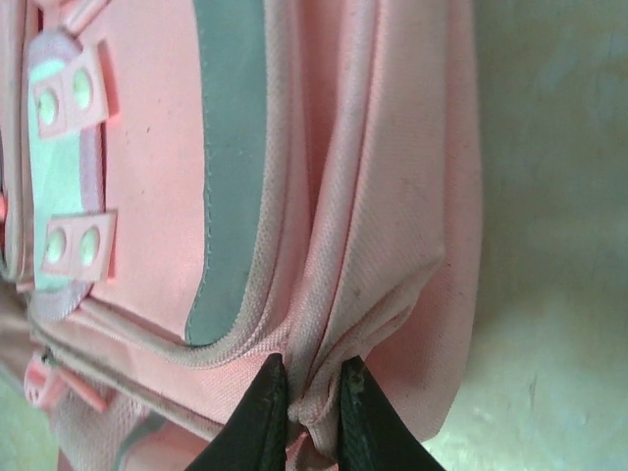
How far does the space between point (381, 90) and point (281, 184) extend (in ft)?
0.112

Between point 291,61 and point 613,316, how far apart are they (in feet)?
0.360

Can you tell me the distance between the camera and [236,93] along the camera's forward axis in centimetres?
10.8

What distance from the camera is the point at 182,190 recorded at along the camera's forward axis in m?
0.138

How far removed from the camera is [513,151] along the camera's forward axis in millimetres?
115

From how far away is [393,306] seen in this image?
0.096m

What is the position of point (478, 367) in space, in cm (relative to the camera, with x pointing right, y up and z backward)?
(5.2, -4.2, -12.1)

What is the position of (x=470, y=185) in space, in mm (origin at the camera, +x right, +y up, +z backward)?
(45, 14, -112)

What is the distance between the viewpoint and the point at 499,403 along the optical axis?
0.384 ft

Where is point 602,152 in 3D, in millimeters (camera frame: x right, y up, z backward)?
(78, 22, -102)

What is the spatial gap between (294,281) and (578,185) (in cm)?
8.3

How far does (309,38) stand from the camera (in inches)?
4.12

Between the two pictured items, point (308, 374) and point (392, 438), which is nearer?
point (392, 438)

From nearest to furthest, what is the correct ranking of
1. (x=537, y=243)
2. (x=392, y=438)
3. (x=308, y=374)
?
(x=392, y=438) < (x=308, y=374) < (x=537, y=243)

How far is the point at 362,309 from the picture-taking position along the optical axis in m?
0.090

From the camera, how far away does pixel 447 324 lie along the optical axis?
114 millimetres

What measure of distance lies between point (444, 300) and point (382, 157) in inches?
1.96

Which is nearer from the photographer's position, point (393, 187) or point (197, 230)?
point (393, 187)

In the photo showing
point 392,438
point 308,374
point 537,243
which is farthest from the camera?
point 537,243

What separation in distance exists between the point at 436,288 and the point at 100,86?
15.5 cm

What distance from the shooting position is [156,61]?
0.144m

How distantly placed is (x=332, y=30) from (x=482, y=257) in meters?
0.080

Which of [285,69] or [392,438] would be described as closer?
[392,438]
